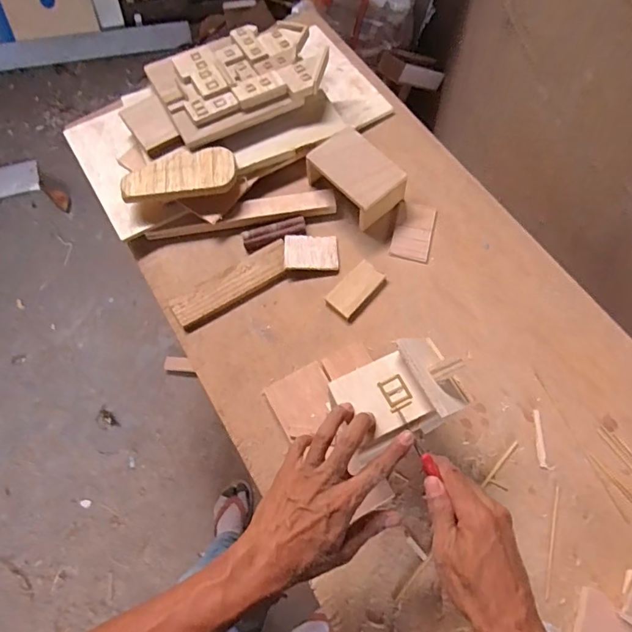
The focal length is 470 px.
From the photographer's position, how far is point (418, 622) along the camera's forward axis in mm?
531

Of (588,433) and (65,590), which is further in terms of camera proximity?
(65,590)

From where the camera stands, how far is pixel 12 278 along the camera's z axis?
1.708m

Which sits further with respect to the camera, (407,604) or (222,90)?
(222,90)

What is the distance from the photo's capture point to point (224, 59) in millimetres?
791

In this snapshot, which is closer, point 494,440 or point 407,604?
point 407,604

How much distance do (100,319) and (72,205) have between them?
52.3 cm

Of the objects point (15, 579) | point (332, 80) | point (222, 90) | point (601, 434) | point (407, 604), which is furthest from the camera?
point (15, 579)

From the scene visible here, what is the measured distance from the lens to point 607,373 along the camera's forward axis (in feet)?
2.053

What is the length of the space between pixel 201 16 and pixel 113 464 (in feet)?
6.744

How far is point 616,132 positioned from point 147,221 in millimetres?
864

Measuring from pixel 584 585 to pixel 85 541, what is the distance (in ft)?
4.187

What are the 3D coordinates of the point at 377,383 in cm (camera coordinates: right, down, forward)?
(6.3, 6.9, 48.3)

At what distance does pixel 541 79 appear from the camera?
3.420 ft

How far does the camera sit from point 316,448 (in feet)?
1.439

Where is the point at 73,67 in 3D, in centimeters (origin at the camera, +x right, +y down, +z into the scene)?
(-115.3, -117.9, 224.5)

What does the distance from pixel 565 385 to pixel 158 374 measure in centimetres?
117.1

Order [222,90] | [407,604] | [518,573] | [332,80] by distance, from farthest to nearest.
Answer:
1. [332,80]
2. [222,90]
3. [407,604]
4. [518,573]

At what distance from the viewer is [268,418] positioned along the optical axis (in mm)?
624

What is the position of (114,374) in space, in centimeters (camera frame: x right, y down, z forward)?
(-63.2, 18.3, 148.5)

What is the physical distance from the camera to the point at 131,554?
4.312ft

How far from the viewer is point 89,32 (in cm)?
224.3

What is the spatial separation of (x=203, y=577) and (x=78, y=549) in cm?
117.8
